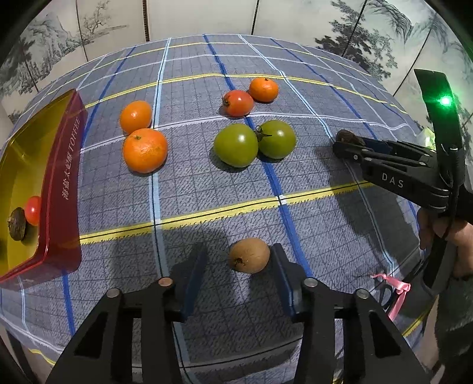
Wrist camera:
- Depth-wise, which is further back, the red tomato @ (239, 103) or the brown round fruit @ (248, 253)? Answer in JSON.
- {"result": "red tomato"}
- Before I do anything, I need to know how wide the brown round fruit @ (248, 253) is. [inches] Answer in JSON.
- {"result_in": 1.0}
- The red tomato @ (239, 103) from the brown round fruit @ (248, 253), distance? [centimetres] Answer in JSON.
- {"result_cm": 14.8}
